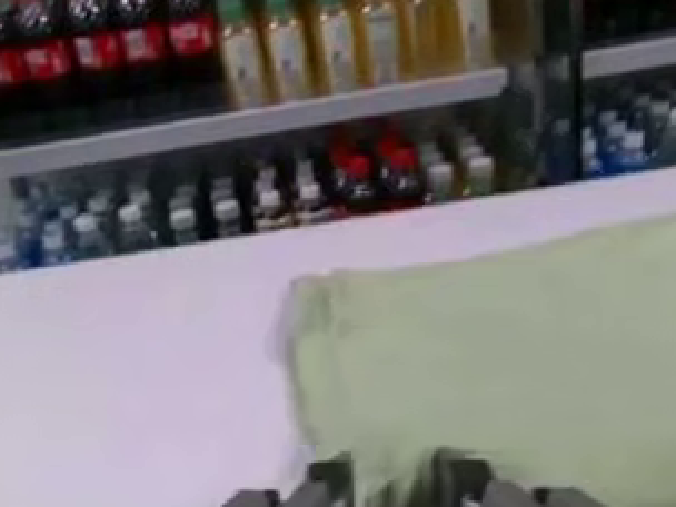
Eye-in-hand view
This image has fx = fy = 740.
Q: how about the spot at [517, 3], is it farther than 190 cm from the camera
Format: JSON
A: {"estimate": false}
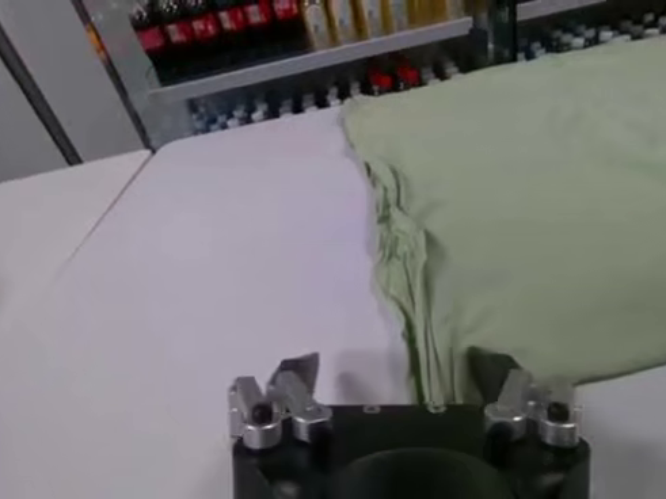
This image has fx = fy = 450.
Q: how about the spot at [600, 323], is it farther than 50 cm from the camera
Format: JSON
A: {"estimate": false}
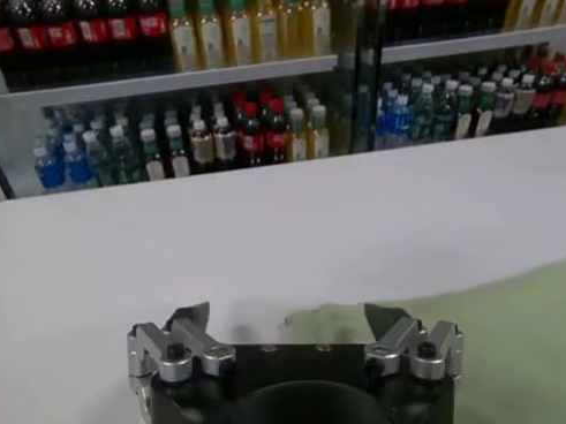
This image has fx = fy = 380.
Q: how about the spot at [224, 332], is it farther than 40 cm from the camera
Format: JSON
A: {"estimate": false}
